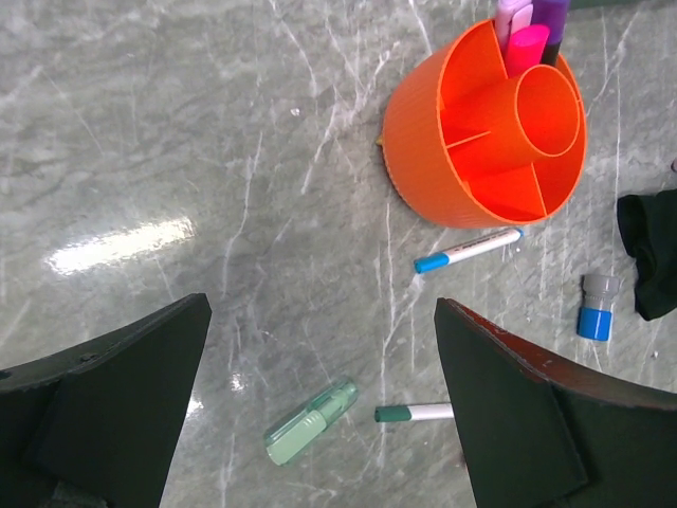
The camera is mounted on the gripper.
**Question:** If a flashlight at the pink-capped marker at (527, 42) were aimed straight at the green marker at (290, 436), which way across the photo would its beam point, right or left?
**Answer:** Left

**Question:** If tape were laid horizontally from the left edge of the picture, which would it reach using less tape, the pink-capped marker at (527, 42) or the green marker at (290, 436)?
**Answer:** The green marker

